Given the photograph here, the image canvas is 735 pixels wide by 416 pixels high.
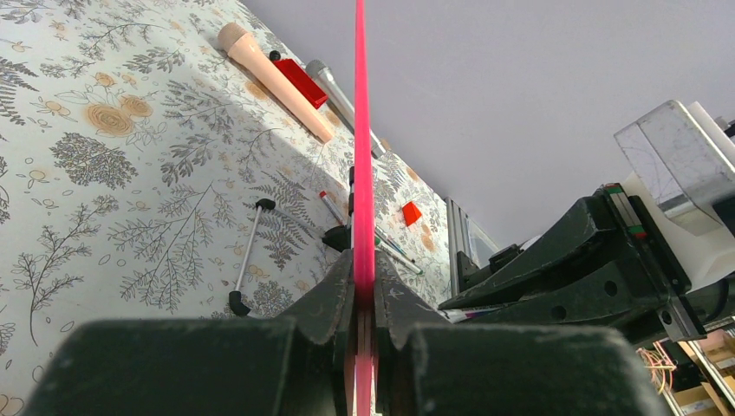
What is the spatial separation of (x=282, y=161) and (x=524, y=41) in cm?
56.6

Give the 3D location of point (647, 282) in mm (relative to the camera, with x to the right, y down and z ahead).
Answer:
(123, 31, 162)

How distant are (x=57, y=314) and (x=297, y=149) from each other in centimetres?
38.3

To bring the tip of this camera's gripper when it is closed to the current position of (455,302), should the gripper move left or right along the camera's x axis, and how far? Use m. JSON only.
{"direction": "right", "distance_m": 0.058}

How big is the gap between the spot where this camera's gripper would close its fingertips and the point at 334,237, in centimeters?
35.0

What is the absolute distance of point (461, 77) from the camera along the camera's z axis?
0.804 m

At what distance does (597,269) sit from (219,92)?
498 mm

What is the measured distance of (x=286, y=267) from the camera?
41.3cm

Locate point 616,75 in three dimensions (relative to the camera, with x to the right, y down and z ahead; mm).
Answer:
(512, -282, 763)

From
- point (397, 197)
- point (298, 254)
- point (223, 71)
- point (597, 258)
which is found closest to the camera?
point (597, 258)

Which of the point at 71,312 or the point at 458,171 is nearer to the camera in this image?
the point at 71,312

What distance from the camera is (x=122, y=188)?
0.326 m

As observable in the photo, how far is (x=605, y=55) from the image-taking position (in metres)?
0.745

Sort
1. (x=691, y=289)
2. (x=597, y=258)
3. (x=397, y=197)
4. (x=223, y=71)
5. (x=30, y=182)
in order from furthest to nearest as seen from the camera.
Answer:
(x=397, y=197) > (x=223, y=71) > (x=30, y=182) > (x=597, y=258) > (x=691, y=289)

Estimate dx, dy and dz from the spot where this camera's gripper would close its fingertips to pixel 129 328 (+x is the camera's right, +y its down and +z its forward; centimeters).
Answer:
(-2.0, -0.8, -11.4)

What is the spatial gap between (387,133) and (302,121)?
308 millimetres

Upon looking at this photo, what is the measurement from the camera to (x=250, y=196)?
438 millimetres

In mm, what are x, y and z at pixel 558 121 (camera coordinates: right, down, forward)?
(424, -202, 829)

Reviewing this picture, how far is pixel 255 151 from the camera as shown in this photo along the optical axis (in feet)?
1.627

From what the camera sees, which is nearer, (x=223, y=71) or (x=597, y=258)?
(x=597, y=258)

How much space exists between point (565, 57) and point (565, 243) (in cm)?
71.8

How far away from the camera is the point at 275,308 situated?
1.213 ft

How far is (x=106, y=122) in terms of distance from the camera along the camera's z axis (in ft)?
1.160

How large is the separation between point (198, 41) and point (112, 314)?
0.443 meters

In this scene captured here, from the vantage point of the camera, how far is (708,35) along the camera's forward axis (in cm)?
70.5

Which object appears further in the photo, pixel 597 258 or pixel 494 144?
pixel 494 144

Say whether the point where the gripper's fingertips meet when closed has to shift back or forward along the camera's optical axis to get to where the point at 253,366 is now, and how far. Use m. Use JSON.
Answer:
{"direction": "back", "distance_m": 0.117}
